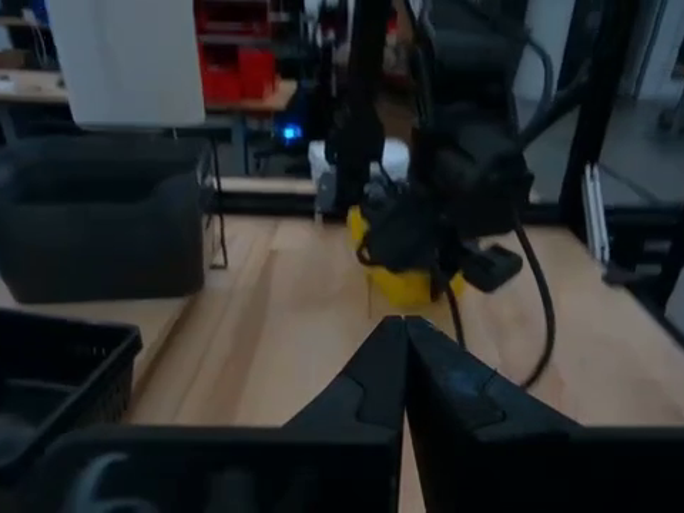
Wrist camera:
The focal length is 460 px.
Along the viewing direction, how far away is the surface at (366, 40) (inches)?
~23 inches

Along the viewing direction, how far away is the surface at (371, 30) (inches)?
~23 inches

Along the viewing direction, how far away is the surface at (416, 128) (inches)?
~15 inches

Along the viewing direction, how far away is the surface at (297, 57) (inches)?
~111 inches

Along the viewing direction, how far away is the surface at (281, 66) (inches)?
~114 inches

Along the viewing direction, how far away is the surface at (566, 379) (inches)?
~18 inches

